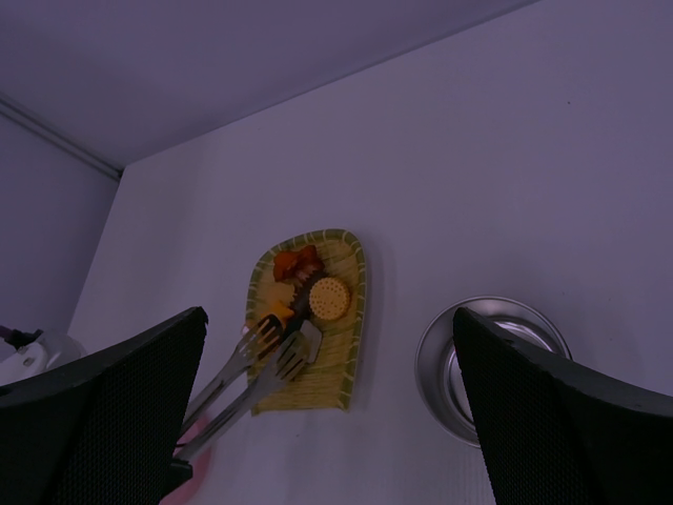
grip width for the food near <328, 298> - 4.8 cm
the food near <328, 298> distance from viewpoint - 46.3 cm
